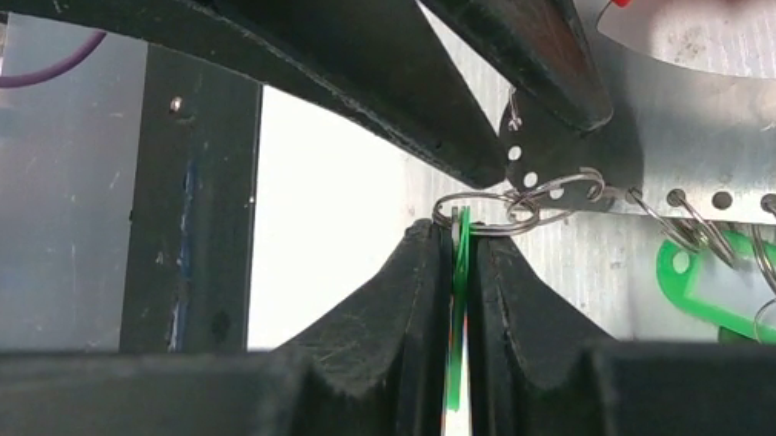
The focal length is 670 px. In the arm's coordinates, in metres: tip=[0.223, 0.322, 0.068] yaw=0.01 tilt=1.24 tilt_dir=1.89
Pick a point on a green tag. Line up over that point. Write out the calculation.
Green tag: pixel (678, 280)
Going straight down, the gripper lands at: (591, 255)
Gap right in the picture ≈ 0.026 m
Gap up in the picture ≈ -0.008 m
Picture right, in the arm's axes = (cos(yaw), sin(yaw)) = (cos(0.01), sin(0.01)) = (1.000, 0.010)
Picture up, in the arm's axes = (-sin(yaw), cos(yaw)) = (-0.010, 1.000)
Move = gap right × picture right + gap up × picture up = 0.026 × (1.000, 0.010) + (-0.008) × (-0.010, 1.000) = (0.026, -0.008) m
New position = tip + move = (0.223, 0.322) + (0.026, -0.008) = (0.249, 0.314) m
Distance to move = √(0.026² + (-0.008)²) = 0.027 m
Lined up already (within 0.02 m)? 0.027 ≥ 0.02, so no
